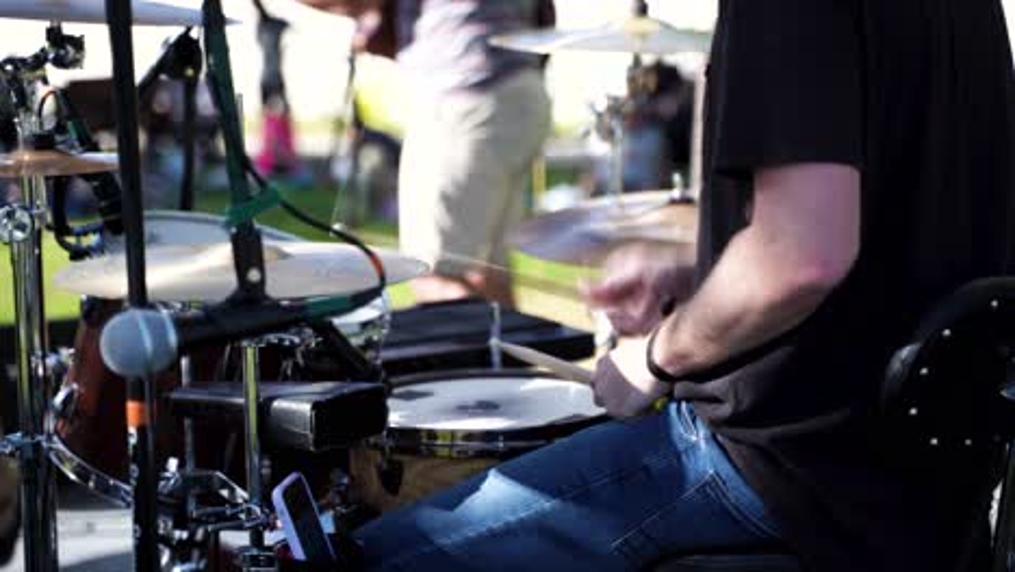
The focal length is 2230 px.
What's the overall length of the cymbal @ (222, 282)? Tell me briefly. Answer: Approximately 51 cm.
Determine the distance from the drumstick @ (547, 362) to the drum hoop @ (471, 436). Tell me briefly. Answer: Straight line: 18 cm.
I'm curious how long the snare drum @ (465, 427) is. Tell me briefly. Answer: Approximately 39 cm.
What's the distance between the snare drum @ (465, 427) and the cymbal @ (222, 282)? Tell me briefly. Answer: ~49 cm
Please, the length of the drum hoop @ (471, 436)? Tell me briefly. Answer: It's about 34 cm long.
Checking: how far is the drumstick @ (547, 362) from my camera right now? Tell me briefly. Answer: It's roughly 318 cm from the lens.
